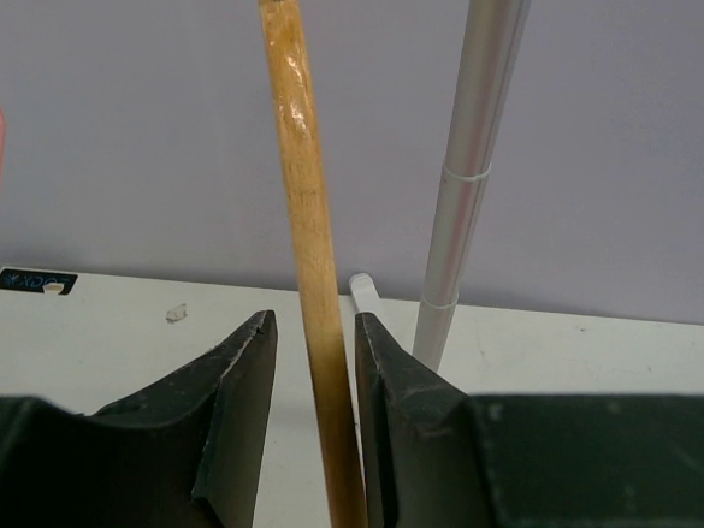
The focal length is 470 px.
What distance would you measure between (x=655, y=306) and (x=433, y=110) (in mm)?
395

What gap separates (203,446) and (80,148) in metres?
0.509

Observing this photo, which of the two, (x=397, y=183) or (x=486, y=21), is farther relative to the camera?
(x=397, y=183)

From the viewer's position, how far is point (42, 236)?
0.590m

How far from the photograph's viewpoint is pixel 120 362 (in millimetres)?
548

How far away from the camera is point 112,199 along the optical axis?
1.739 ft

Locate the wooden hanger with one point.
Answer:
[306, 215]

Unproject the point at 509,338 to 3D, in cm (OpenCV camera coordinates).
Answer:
(19.2, 9.1, 58.2)

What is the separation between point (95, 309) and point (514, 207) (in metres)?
0.521

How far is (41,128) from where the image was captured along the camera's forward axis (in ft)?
1.499

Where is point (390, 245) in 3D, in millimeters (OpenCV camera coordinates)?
(45, -21, 556)

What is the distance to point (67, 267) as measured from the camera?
2.093ft

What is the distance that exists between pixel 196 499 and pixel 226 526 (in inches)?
0.69

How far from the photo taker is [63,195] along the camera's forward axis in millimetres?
529

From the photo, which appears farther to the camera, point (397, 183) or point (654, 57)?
point (397, 183)

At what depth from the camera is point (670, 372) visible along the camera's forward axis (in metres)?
0.559

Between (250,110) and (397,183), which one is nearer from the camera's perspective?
(250,110)

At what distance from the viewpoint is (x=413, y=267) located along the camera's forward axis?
0.581 m
